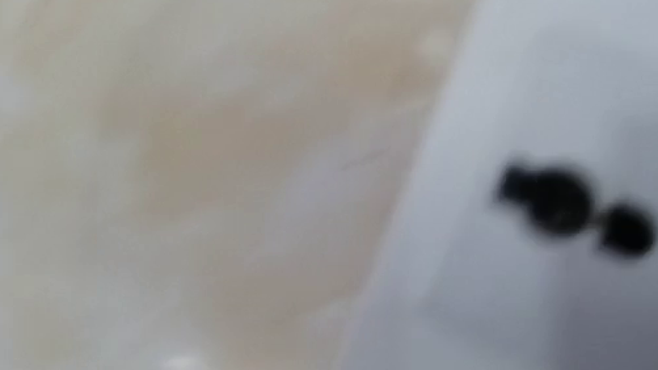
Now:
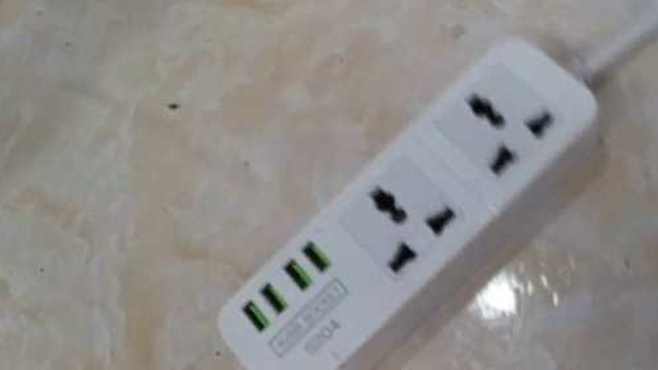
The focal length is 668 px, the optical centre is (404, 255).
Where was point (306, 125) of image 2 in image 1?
[58, 149]
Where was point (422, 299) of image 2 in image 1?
out of view
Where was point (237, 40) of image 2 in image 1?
out of view
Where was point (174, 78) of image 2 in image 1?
out of view
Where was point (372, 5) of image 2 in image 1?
out of view
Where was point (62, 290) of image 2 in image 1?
out of view
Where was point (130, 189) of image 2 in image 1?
out of view
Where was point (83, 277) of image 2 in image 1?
out of view
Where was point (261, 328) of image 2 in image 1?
out of view
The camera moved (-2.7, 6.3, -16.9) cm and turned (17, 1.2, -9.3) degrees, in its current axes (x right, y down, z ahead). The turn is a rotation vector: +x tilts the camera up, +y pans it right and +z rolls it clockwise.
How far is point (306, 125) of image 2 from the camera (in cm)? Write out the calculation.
In image 1: (58, 149)
Lens distortion: too large to triangulate
Depth by eye ≈ 29.4 cm
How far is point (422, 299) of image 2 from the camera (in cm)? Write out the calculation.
In image 1: out of view, so can't triangulate
Depth by eye ≈ 23.8 cm
